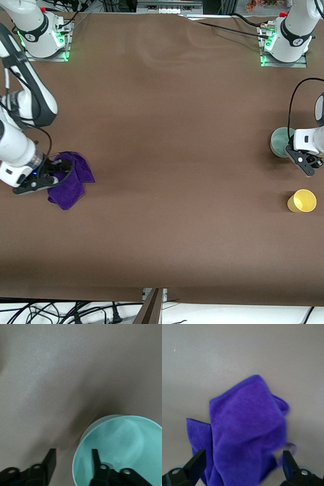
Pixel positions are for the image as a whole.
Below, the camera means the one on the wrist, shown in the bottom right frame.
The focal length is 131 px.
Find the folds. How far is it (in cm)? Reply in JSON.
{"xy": [247, 432], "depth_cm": 20.2}
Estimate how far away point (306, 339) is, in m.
0.210
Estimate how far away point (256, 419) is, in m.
0.204
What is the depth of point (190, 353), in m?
0.221
